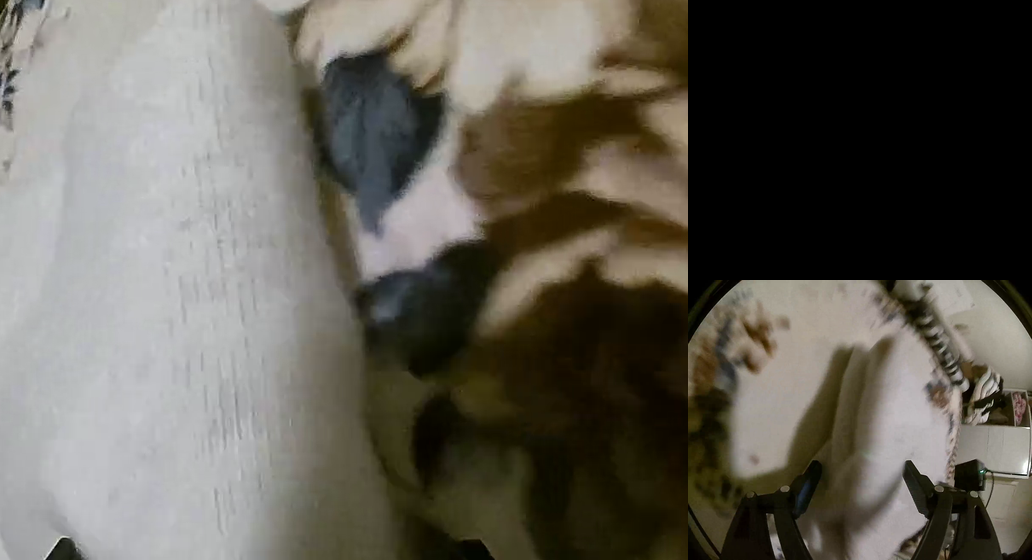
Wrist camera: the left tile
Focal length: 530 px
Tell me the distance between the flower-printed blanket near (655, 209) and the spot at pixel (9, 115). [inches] Best guess: 13.6 in.
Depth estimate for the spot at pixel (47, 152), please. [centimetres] 24.4 cm from the camera.
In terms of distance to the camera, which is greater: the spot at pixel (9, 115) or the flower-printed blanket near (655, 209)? The spot at pixel (9, 115) is further.
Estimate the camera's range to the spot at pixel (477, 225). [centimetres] Somewhere near 10.8 cm.
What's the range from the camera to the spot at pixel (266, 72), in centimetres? The depth is 12.0 cm.
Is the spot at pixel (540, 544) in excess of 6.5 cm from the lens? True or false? true
